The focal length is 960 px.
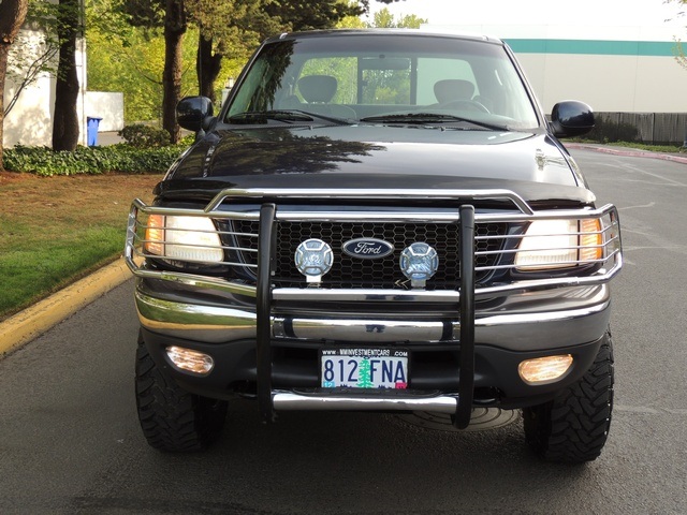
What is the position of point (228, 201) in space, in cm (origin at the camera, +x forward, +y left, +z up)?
(361, 43, 21)

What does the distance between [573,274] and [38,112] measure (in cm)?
2299

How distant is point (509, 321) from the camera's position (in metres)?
3.46

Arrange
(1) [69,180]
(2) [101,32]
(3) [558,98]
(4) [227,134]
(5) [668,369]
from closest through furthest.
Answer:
(4) [227,134], (5) [668,369], (1) [69,180], (2) [101,32], (3) [558,98]

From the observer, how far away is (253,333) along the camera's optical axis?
3461 mm

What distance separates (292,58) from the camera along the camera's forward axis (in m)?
5.68

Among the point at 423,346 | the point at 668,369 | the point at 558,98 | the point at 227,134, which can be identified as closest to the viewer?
the point at 423,346

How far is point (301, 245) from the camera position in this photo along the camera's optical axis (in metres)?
3.50

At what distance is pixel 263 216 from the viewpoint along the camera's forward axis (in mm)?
3434

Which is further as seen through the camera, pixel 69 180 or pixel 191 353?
pixel 69 180

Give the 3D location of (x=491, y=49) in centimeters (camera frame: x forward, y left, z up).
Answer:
(571, -88, 124)

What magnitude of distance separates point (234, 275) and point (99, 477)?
111 cm

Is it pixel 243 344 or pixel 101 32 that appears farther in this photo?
pixel 101 32

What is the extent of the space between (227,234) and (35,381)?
2347 millimetres

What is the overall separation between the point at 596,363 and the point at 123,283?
17.2ft

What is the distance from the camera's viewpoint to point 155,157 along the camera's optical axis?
1912cm

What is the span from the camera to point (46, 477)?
4.02m

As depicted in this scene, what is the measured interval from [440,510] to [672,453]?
1282mm

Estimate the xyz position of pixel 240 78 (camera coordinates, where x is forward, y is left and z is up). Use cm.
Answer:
(566, 61, 106)

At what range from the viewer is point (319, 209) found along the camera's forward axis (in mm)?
3498

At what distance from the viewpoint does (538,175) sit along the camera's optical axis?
3.78m

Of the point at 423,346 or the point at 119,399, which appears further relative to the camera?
the point at 119,399

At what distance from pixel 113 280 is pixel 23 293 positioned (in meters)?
1.17
